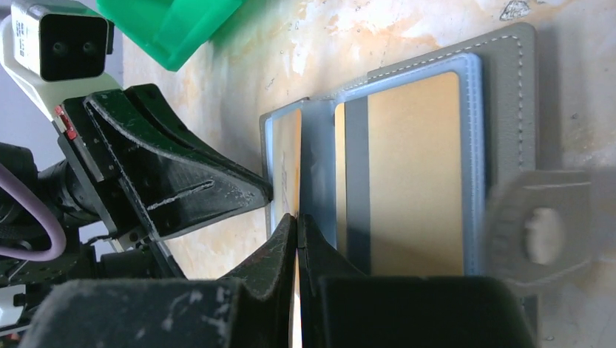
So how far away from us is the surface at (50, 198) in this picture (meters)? 0.234 meters.
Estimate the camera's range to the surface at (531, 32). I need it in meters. 0.088 meters.
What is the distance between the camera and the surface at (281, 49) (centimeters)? 19.5 centimeters.
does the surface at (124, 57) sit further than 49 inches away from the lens No.
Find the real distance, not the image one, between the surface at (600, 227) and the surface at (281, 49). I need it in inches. 6.7 inches.
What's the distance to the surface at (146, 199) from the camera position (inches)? 7.9 inches.
